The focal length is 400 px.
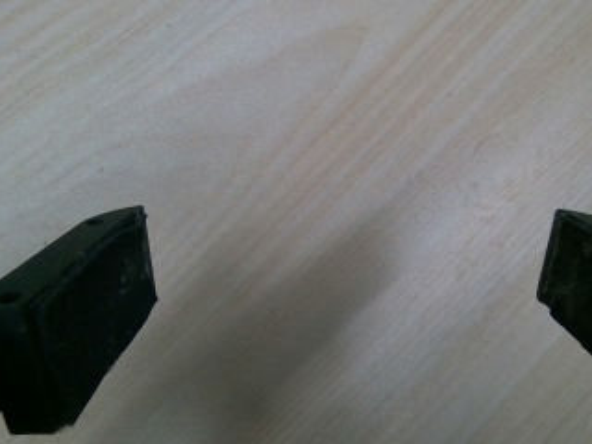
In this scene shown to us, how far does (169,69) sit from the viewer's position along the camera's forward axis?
129 millimetres

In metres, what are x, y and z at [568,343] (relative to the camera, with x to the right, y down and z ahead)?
(0.102, 0.045, 0.143)

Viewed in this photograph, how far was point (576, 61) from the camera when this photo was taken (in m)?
0.149

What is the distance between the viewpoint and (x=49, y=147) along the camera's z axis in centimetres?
12.4

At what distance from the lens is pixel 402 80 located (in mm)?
139

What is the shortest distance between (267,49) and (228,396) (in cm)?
11.3

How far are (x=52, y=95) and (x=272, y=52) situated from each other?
0.226 feet

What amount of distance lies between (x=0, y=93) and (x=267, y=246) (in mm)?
91

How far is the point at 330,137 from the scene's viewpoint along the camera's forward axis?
5.32 inches

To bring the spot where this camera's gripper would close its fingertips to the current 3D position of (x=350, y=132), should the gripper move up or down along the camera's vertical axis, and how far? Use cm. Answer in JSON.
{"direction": "up", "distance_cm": 3.3}

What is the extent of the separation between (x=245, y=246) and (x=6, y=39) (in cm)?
9.4

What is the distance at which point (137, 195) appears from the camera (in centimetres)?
12.7

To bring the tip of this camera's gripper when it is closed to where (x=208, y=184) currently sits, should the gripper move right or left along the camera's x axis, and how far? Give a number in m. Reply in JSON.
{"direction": "left", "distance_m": 0.044}

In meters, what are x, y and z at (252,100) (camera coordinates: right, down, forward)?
(-0.014, -0.040, 0.132)

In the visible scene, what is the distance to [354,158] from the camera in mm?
136

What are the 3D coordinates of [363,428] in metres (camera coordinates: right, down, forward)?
(0.023, 0.069, 0.132)

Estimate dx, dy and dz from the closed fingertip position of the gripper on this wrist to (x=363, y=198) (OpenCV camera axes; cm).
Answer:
(0.7, -1.0, 2.5)

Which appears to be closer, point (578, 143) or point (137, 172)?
point (137, 172)

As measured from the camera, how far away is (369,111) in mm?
137

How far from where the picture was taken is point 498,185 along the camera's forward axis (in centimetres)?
14.2

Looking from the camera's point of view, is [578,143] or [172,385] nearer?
[172,385]

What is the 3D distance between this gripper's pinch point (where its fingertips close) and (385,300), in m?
0.037

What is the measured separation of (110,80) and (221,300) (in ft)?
0.251

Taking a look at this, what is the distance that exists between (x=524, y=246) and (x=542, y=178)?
27 mm

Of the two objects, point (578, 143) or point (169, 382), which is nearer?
point (169, 382)
